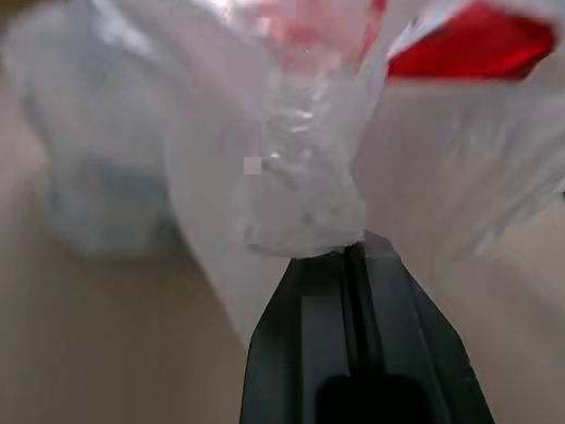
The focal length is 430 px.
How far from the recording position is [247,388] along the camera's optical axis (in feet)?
0.200

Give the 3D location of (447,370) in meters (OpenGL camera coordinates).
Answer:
(0.023, -0.022, -0.060)

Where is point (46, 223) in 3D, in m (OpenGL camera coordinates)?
(-0.094, -0.005, -0.173)

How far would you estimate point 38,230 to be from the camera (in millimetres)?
170

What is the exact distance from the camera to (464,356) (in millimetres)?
62

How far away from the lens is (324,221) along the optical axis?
7.7 centimetres

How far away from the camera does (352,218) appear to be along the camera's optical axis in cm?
7.7

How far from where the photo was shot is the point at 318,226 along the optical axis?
3.04 inches

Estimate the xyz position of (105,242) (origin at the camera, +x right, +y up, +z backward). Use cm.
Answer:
(-6.8, -1.2, -16.7)

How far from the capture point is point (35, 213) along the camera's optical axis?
0.175m

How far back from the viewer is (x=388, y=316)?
0.208 ft

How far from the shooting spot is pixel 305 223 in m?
0.077
